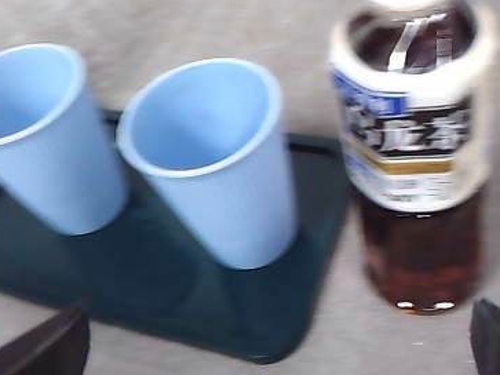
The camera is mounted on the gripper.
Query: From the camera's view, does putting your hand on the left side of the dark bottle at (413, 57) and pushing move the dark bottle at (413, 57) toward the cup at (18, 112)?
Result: No
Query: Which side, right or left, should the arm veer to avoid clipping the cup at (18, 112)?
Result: Right
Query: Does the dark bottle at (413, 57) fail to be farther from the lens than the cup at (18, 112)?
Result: Yes
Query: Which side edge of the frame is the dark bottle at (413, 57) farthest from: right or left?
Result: Left
